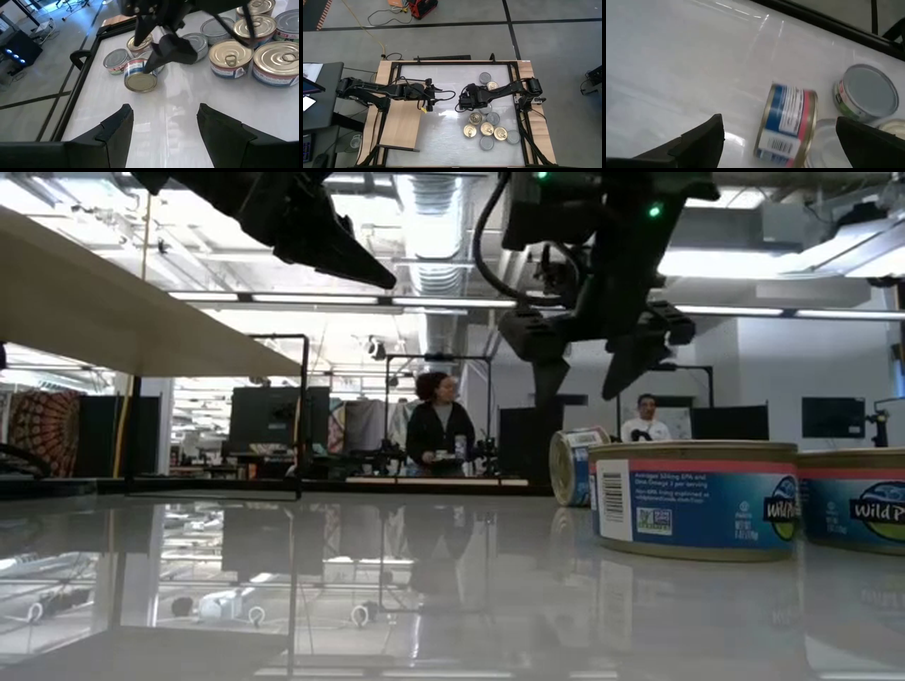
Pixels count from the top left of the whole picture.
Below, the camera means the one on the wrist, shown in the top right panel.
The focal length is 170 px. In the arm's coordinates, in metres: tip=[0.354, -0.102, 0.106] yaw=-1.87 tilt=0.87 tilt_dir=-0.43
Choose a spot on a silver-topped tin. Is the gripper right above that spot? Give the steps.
Silver-topped tin: at (867, 96)
Where the gripper would land: (763, 149)
Gap right in the image ≈ 0.134 m
Gap up in the image ≈ 0.068 m
Image right, in the arm's axes = (cos(yaw), sin(yaw)) = (cos(-1.87), sin(-1.87)) = (-0.295, -0.956)
Image up, in the arm's axes = (-sin(yaw), cos(yaw)) = (0.956, -0.295)
Move = gap right × image right + gap up × image up = 0.134 × (-0.295, -0.956) + 0.068 × (0.956, -0.295) = (0.025, -0.148) m
New position = tip + move = (0.354, -0.102) + (0.025, -0.148) = (0.379, -0.250) m
Distance to move = √(0.025² + (-0.148)²) = 0.150 m
Lined up (within 0.02 m)? 0.150 ≥ 0.02, so no
